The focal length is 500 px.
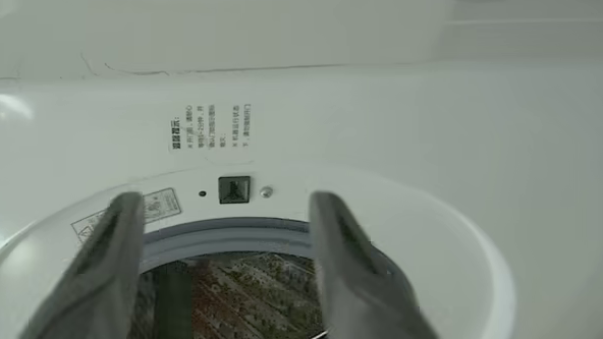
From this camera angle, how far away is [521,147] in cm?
34.2

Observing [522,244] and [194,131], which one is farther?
[522,244]

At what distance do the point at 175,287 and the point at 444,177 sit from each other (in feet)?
1.90

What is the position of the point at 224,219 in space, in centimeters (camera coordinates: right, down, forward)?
(-5.7, 3.6, 36.2)

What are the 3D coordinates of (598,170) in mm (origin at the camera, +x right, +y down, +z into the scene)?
(198, 1, 369)

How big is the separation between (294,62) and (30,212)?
19.2 cm

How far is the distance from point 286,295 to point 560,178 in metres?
0.54

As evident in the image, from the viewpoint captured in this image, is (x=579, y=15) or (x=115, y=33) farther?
(x=579, y=15)

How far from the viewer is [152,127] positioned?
11.01 inches

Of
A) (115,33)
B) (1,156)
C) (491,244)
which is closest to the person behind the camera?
(1,156)

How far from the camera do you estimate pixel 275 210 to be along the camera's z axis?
36.3cm

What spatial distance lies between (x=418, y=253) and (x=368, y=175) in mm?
121

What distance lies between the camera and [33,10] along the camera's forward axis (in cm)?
32.6

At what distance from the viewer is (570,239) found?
1.343 feet

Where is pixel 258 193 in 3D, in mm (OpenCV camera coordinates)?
(-31, 17, 351)

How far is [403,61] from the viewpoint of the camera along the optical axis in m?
0.29

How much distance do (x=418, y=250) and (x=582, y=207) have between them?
11.7 centimetres

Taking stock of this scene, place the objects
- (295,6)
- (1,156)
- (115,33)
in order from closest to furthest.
1. (1,156)
2. (115,33)
3. (295,6)

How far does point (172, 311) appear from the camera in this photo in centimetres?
75.3

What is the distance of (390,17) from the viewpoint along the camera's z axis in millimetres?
343

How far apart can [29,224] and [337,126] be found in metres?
0.21

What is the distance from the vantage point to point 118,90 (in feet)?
0.86
